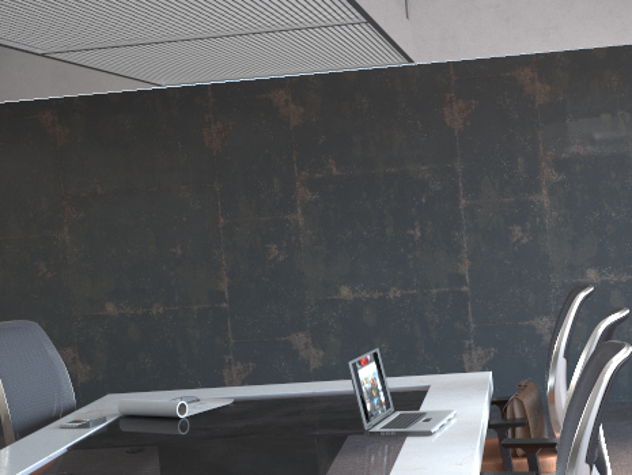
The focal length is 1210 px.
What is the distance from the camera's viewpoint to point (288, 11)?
4.34m

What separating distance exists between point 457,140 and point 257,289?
6.04 ft

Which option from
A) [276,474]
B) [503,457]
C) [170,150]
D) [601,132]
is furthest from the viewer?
[170,150]

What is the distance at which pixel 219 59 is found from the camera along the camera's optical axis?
221 inches

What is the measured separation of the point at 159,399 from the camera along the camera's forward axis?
573 centimetres

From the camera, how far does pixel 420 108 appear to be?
8.72 metres

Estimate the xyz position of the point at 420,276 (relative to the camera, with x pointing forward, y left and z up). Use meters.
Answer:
(8.78, -0.77, -0.29)

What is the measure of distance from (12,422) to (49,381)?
35cm

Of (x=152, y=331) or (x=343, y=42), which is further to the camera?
(x=152, y=331)

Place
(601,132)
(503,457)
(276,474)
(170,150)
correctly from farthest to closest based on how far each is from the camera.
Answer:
1. (170,150)
2. (601,132)
3. (503,457)
4. (276,474)

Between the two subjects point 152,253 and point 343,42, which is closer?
point 343,42

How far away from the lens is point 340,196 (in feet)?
29.1

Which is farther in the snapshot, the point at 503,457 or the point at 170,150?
the point at 170,150

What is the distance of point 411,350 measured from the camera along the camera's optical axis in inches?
347

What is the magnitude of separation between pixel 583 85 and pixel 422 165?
1.29m

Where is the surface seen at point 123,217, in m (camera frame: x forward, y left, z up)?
(9.15, 1.45, 0.15)

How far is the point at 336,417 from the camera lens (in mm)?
4898

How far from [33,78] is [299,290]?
258 cm

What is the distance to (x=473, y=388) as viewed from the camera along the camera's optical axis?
5265mm

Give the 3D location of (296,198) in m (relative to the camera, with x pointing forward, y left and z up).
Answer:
(8.92, 0.14, 0.29)

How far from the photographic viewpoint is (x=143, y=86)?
9075 mm

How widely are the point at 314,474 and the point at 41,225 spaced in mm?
5786

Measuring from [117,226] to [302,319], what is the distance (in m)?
1.57
